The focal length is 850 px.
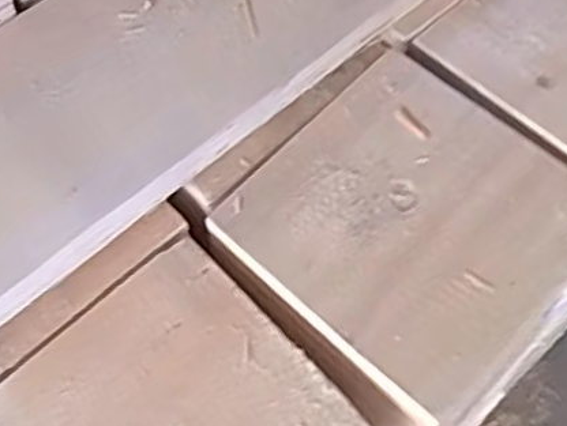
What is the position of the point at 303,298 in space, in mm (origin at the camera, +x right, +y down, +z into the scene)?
(6, 25, 254)

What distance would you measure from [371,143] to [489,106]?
1.64 inches

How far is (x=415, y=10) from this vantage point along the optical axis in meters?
0.305

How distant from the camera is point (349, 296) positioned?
255 mm

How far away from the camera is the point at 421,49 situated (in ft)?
0.991

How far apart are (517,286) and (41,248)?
0.140 m

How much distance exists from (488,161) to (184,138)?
0.097 meters

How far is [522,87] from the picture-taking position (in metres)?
0.291

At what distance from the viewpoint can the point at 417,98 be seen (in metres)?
0.286

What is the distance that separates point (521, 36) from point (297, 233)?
0.365ft

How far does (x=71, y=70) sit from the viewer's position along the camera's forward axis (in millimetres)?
275

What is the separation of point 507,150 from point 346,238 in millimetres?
60

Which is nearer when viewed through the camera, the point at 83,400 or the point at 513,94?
the point at 83,400

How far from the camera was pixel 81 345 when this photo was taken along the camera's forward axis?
25.3 cm

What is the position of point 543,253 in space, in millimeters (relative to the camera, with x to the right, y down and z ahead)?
(77, 12, 260)

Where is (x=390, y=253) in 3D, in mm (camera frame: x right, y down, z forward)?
(32, 12, 262)

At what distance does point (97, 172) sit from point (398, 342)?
10.2 cm

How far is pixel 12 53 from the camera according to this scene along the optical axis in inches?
10.98

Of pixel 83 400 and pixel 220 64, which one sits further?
pixel 220 64

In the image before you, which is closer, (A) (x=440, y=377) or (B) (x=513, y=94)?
(A) (x=440, y=377)

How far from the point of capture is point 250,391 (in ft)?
0.814
